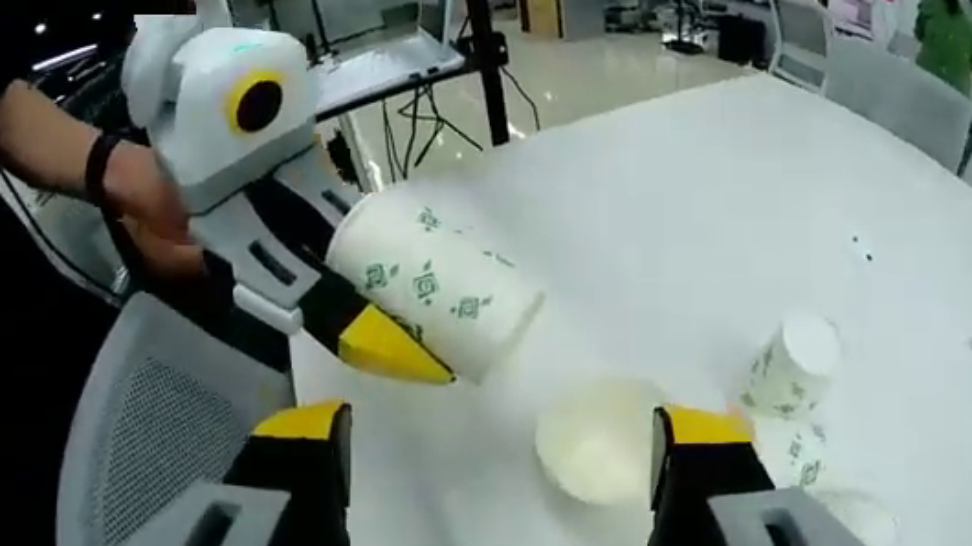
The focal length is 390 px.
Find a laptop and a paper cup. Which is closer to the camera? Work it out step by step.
Laptop: pixel (356, 81), depth ≈ 53.9 cm
Paper cup: pixel (457, 294), depth ≈ 14.5 cm
Comparison: 14.5 < 53.9
Closer: paper cup
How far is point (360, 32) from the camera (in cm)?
489.6
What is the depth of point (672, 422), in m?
0.092
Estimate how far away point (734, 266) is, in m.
0.342
